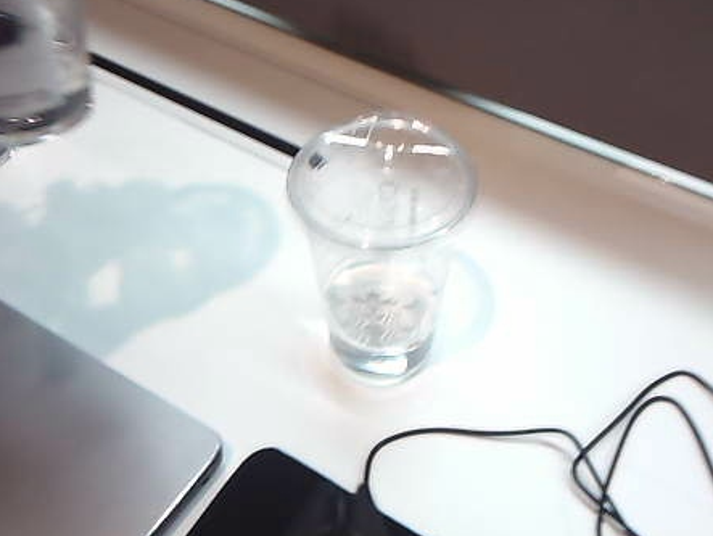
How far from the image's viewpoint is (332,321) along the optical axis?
42.3cm

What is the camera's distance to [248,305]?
50.0 centimetres

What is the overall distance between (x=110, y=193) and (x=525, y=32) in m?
0.34

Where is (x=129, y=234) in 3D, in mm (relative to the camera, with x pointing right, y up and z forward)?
(-163, 25, 545)

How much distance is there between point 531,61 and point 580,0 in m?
0.07

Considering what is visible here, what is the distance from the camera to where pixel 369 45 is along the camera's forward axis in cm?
64.6

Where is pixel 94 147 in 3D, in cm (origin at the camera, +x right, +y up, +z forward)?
(-21.1, 9.8, 60.8)

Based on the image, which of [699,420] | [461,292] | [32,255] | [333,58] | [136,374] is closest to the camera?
[699,420]

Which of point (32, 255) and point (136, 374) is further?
point (32, 255)

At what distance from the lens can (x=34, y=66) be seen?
29.6 centimetres

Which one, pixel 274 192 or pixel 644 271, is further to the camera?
pixel 274 192

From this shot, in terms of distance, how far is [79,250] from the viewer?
1.756 feet

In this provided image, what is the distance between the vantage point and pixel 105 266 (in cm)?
52.6

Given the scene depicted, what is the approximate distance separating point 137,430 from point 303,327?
119 mm

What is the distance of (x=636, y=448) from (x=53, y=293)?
1.264 ft

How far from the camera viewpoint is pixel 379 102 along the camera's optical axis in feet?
2.10

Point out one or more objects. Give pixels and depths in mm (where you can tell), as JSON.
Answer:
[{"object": "taller cup", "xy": [377, 250], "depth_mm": 339}, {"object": "coiled cable", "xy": [667, 490]}]

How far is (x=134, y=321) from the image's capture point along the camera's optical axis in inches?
19.43
